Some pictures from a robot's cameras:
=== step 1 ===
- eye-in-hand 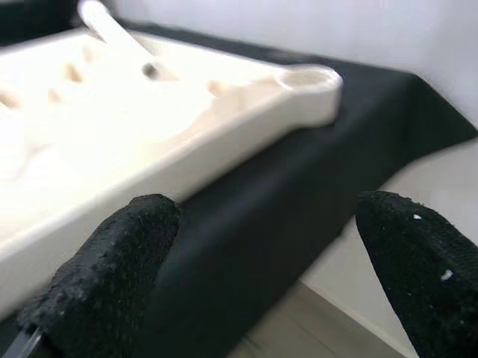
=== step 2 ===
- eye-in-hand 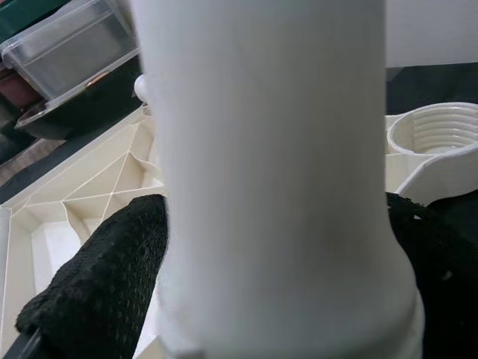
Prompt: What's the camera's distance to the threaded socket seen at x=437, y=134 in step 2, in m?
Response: 0.216 meters

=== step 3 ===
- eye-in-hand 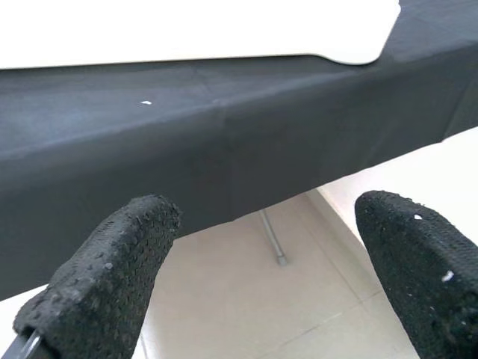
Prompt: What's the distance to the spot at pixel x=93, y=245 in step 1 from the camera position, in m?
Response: 0.067 meters

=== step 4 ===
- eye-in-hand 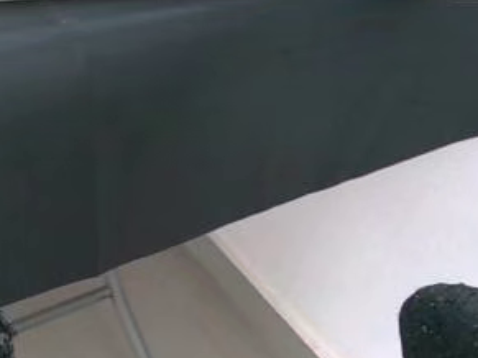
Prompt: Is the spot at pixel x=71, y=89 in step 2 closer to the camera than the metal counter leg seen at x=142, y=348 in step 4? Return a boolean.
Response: true

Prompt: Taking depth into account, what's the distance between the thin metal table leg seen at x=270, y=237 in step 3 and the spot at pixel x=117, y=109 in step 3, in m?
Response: 0.793 meters

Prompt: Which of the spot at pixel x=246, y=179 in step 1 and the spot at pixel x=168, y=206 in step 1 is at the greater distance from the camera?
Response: the spot at pixel x=246, y=179 in step 1

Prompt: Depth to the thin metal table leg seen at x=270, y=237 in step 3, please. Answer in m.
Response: 0.937 meters

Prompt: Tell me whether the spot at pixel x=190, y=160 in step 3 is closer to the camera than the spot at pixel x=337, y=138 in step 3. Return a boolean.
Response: true

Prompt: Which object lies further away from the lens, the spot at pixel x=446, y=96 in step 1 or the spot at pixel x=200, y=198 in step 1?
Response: the spot at pixel x=446, y=96 in step 1

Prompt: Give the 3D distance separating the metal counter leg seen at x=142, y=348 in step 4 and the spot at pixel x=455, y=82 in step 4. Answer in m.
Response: 0.740 meters

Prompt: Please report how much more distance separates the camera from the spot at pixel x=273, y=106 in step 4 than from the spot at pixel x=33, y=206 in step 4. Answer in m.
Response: 0.038 meters

